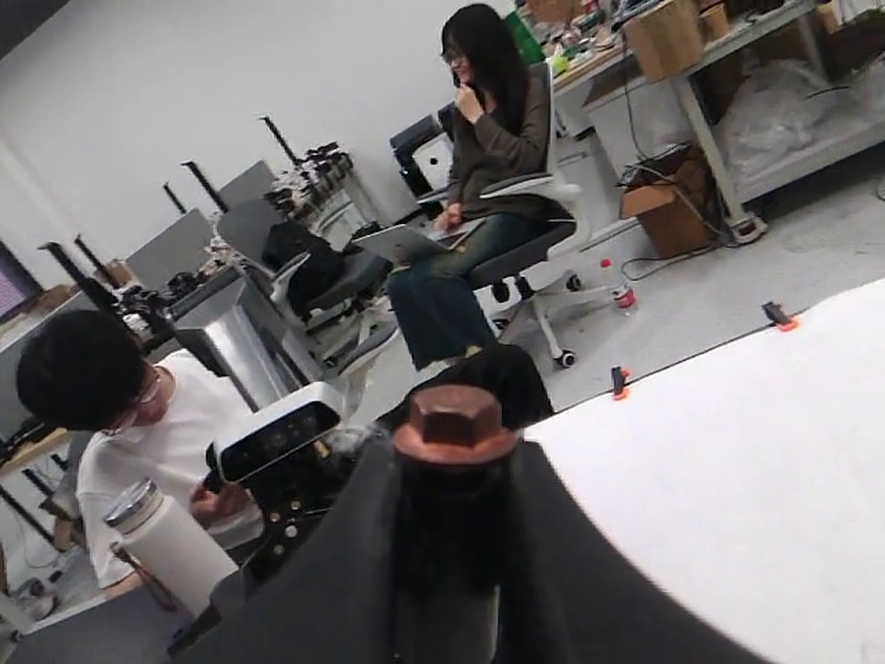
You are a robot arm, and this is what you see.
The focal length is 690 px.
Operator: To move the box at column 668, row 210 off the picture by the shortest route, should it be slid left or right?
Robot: right
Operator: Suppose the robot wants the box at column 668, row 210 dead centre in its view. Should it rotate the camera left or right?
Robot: right
